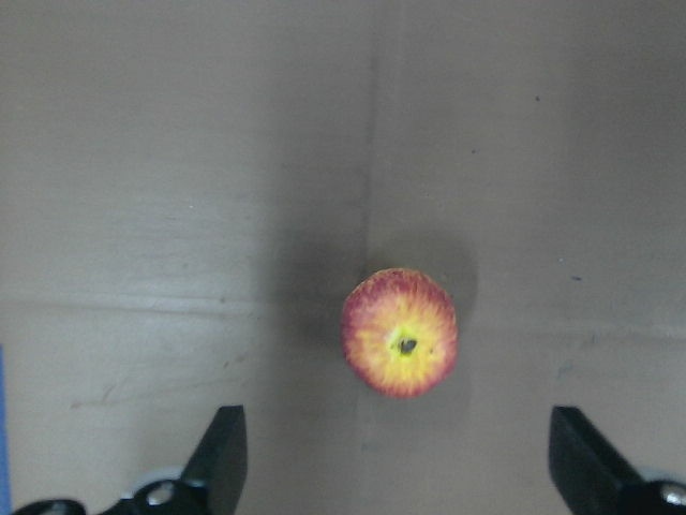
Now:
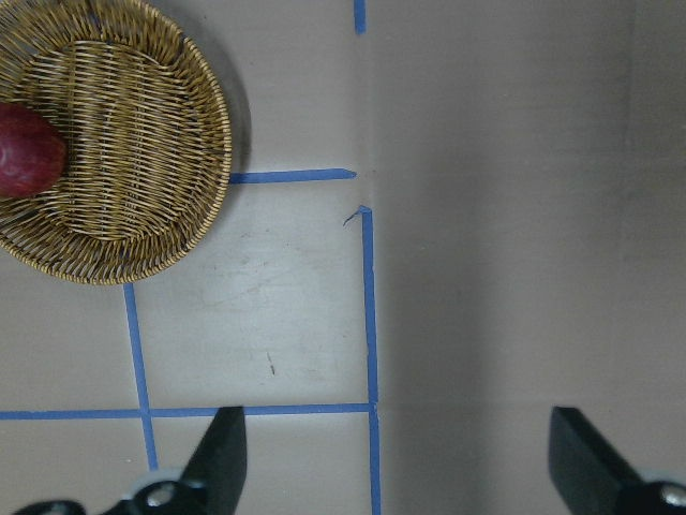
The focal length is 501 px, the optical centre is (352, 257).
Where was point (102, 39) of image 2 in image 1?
out of view
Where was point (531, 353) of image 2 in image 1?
out of view
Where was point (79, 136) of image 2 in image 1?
out of view
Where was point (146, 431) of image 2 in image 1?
out of view
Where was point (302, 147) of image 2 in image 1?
out of view
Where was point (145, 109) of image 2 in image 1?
out of view
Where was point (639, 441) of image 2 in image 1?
out of view
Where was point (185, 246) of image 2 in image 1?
out of view
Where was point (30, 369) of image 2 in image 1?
out of view
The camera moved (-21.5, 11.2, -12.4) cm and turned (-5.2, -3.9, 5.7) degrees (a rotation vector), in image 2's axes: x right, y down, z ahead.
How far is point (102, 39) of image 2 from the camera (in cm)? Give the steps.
In image 1: out of view, so can't triangulate
Depth ≈ 43.3 cm
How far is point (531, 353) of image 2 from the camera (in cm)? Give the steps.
In image 1: out of view, so can't triangulate
Depth ≈ 49.6 cm
